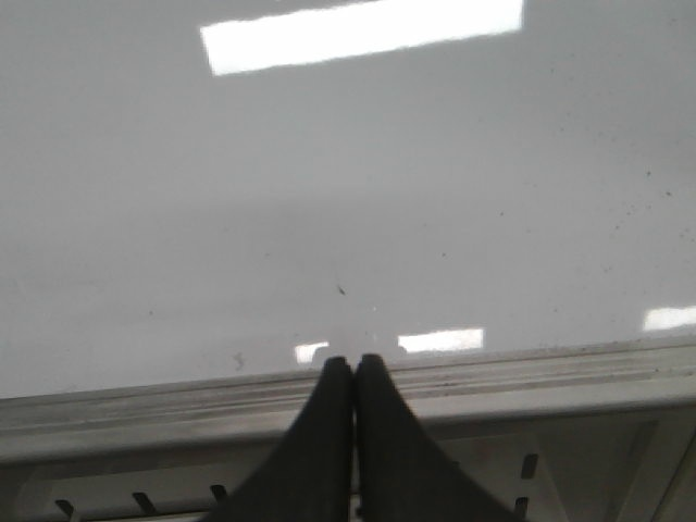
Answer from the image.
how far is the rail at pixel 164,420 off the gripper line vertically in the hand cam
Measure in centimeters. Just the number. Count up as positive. -4.4
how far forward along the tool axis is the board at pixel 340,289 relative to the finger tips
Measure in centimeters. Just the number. 7.4
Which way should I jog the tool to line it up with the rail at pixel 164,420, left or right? left
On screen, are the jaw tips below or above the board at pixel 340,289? below
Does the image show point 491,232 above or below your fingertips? above
